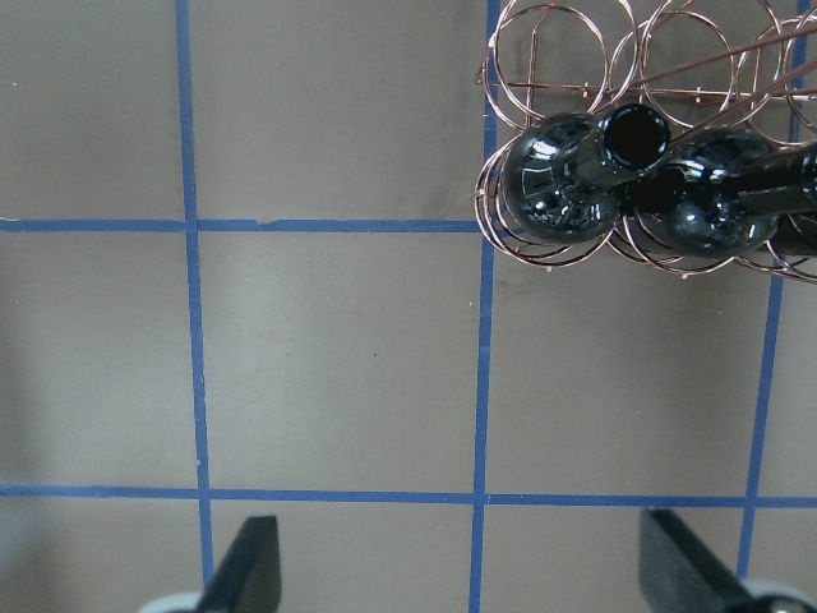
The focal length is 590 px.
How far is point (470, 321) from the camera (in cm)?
49.4
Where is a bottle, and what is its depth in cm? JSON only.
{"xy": [716, 201], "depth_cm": 29.8}
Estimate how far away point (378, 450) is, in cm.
51.5
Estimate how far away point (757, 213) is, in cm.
28.2
